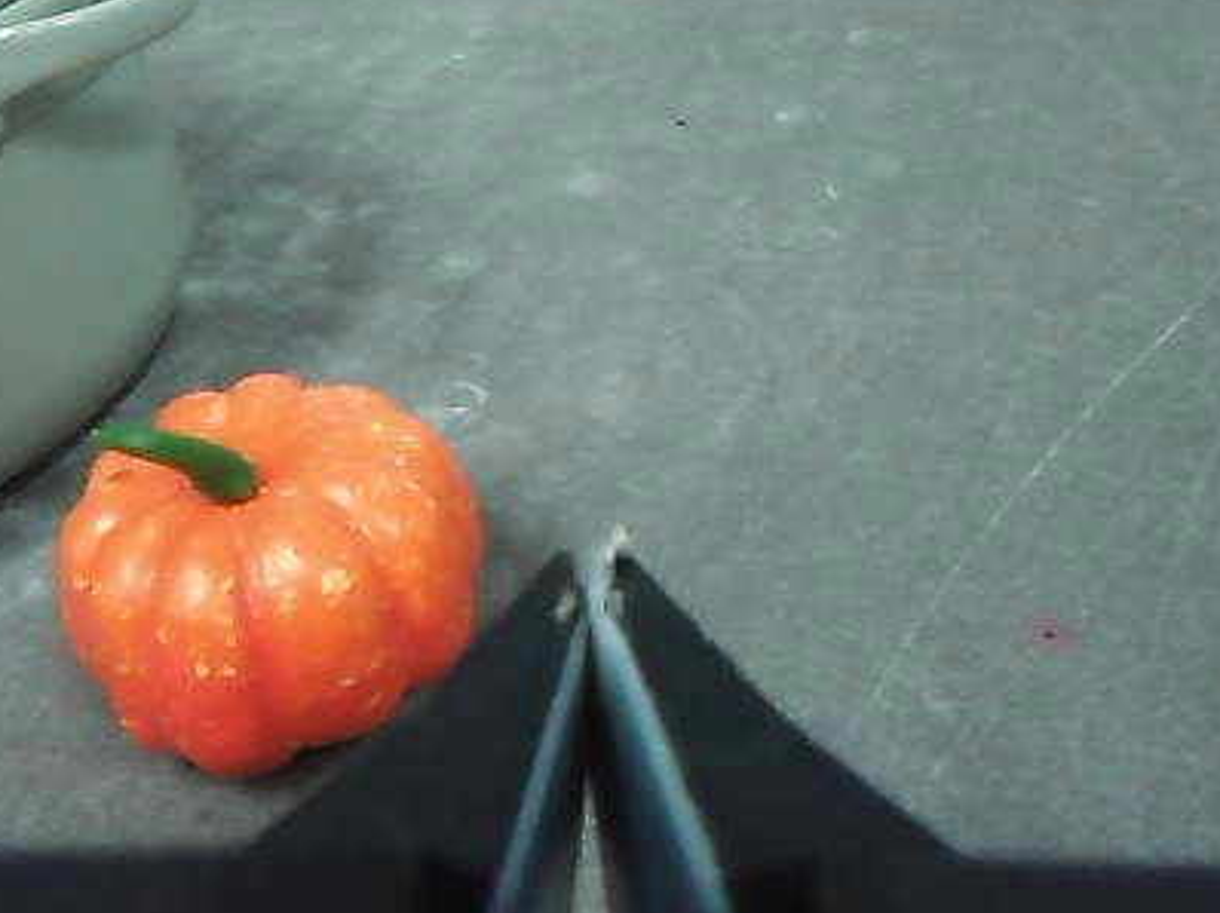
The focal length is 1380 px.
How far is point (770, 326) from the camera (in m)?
0.396
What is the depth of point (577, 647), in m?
0.110
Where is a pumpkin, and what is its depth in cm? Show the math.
Position in the image: (271, 553)
Edges: (70, 640), (469, 491)
Apparent size = sqrt((469 - 70)**2 + (640 - 491)**2) = 426 px
True size ~ 8.0 cm
Depth = focal length * true size / apparent size = 1380 * 8.0 / 426 = 25.9 cm
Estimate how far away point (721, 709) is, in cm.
9.7
